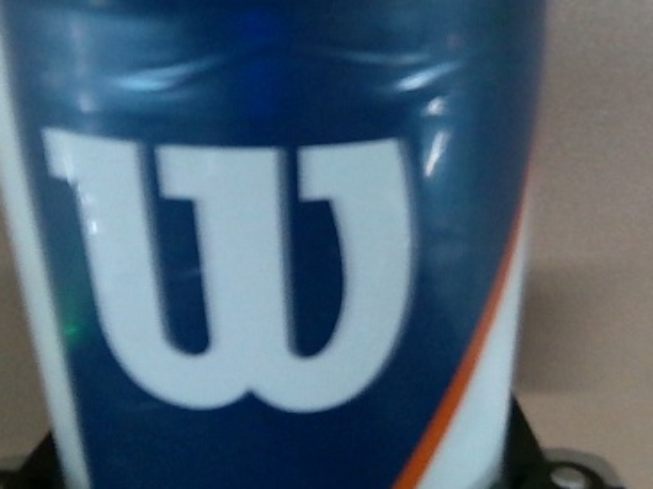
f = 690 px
| the can located at [278, 249] vert. offset from the tool axis, wrist cam | up by 5.1 centimeters |
